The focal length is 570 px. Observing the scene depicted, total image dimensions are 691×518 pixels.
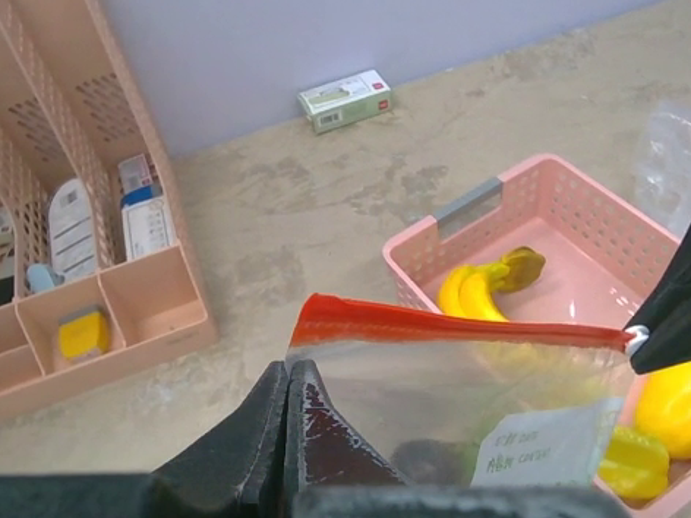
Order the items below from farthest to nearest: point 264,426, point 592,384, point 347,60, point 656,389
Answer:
point 347,60 > point 656,389 > point 592,384 > point 264,426

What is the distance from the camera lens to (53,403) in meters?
0.545

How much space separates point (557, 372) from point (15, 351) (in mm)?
487

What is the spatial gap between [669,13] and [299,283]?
2.244ft

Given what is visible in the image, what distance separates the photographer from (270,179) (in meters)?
0.717

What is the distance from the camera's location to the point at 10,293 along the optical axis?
56.4 cm

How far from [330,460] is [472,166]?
0.644 meters

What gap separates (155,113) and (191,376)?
360 millimetres

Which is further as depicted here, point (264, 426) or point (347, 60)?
point (347, 60)

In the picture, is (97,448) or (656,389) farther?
(97,448)

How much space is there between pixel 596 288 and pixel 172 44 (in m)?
0.542

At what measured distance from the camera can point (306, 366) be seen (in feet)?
0.443

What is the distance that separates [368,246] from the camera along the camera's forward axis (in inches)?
24.82

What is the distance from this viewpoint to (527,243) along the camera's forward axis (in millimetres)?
604

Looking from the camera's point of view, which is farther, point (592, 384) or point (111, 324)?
point (111, 324)

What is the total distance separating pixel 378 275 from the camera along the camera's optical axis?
60.4 centimetres

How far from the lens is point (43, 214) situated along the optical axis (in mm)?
680

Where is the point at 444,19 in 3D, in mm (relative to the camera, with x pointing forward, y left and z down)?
(772, -131, -320)

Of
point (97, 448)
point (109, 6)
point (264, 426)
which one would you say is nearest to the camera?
point (264, 426)

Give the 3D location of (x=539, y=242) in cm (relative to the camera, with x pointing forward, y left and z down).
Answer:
(60.3, -20.2, -1.7)

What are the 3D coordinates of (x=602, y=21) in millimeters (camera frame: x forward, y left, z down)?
(849, -375, -347)

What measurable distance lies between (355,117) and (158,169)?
280 millimetres

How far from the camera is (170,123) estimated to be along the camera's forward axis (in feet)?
2.427
